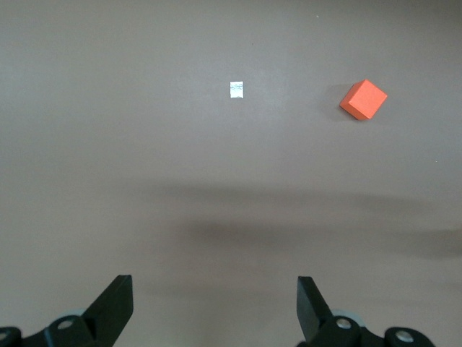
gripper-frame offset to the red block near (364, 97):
right 23.7 cm, up 16.9 cm and forward 33.2 cm
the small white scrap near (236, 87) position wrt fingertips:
right 1.6 cm, up 19.8 cm and forward 38.0 cm
